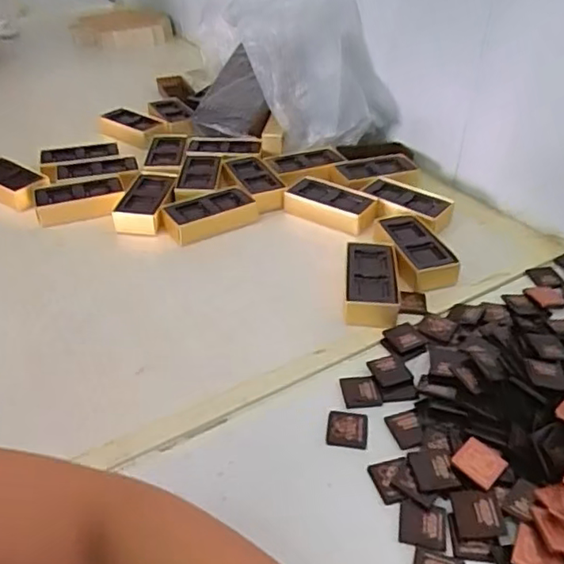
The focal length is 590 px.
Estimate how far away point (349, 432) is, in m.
0.502
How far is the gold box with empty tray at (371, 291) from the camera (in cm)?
64.8
